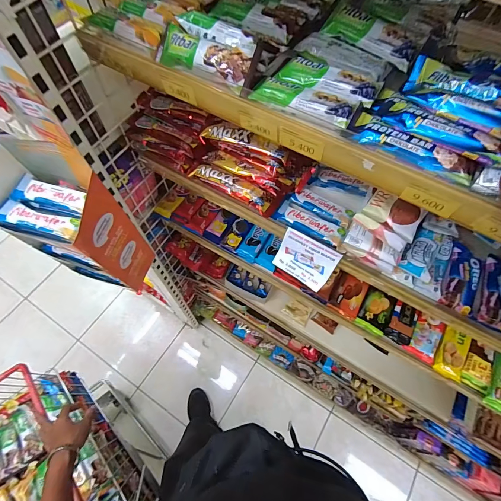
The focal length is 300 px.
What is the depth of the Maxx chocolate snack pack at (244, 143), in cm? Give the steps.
Opposite edges: (205, 127), (287, 159)
True size ~ 14.5 cm
Size in the image = sqrt((287 - 205)**2 + (159 - 127)**2) = 88 px
Depth = focal length * true size / size in the image = 300 * 14.5 / 88 = 49.4 cm
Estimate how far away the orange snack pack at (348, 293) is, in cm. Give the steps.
Opposite edges: (356, 278), (339, 313)
True size ~ 8.6 cm
Size in the image = sqrt((356 - 339)**2 + (313 - 278)**2) = 39 px
Depth = focal length * true size / size in the image = 300 * 8.6 / 39 = 66.2 cm
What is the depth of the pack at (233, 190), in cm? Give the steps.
Opposite edges: (191, 172), (279, 206)
True size ~ 16.1 cm
Size in the image = sqrt((279 - 191)**2 + (206 - 172)**2) = 94 px
Depth = focal length * true size / size in the image = 300 * 16.1 / 94 = 51.4 cm
